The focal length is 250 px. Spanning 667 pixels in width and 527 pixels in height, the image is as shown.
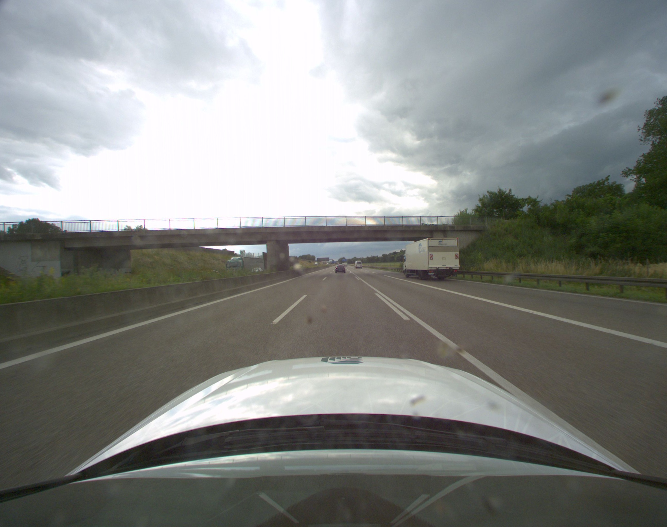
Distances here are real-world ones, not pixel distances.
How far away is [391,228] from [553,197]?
70.1 feet

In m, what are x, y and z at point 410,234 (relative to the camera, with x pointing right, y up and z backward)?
(9.77, 3.64, -33.61)

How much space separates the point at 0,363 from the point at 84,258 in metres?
33.9

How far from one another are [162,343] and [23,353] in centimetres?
229

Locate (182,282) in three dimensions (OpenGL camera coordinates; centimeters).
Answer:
(-643, -82, -1028)

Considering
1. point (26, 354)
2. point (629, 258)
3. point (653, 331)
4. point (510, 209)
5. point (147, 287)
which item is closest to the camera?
point (26, 354)

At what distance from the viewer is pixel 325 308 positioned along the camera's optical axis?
8534 mm

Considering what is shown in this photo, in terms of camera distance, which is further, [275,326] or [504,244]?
[504,244]

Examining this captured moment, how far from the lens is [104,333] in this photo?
19.5 feet

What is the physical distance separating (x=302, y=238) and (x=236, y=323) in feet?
81.8

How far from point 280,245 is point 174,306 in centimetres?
2426

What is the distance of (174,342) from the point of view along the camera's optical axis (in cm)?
510

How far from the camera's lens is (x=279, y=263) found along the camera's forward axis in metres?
31.4

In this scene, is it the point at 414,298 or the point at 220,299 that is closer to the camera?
the point at 414,298

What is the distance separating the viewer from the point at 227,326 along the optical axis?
20.6 ft

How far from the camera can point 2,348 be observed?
4456 millimetres

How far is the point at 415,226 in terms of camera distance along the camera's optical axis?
3244 centimetres

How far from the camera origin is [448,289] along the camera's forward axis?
13.8 m

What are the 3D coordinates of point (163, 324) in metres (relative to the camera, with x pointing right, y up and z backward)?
(-4.77, -1.67, -6.81)

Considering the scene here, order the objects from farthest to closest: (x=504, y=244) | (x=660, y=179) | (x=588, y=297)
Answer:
1. (x=660, y=179)
2. (x=504, y=244)
3. (x=588, y=297)

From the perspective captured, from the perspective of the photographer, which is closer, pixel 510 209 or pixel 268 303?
pixel 268 303

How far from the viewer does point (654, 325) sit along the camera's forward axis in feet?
18.3

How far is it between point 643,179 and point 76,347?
6518 cm
